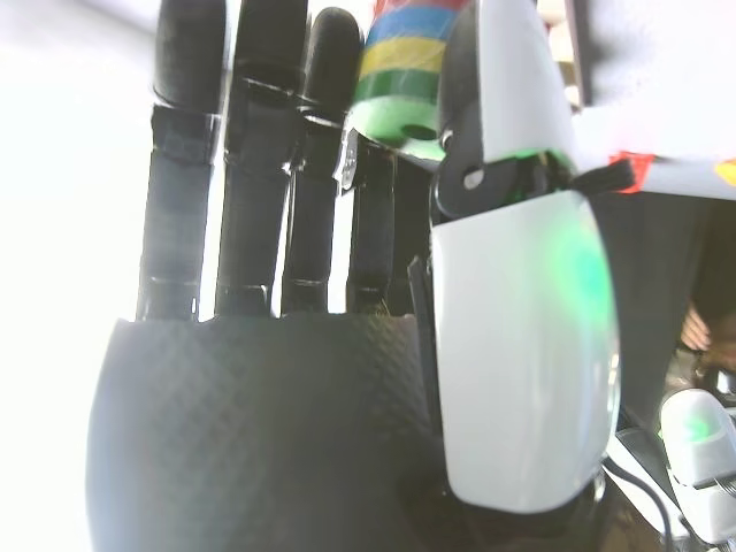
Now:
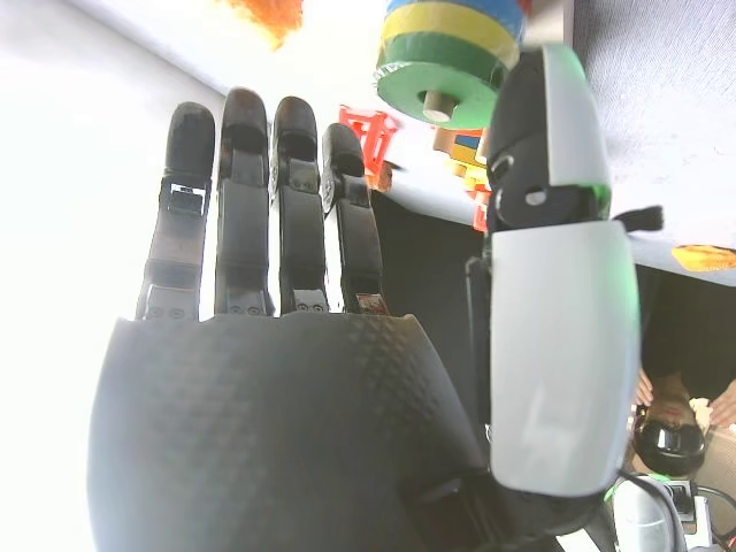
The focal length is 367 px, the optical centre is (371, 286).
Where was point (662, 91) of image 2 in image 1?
out of view
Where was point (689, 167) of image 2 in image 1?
[715, 51]
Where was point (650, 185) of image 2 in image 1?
[675, 87]
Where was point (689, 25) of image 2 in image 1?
out of view
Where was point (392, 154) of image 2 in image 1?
hidden
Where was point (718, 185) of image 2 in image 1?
out of view
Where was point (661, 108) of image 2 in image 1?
out of view
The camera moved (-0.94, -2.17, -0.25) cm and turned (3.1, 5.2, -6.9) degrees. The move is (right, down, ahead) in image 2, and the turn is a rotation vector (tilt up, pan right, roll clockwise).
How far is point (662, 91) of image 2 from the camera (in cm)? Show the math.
In image 1: out of view, so can't triangulate
Depth ≈ 14.1 cm
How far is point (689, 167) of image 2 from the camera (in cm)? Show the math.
In image 1: (715, 51)
Lens distortion: too large to triangulate
Depth ≈ 20.1 cm
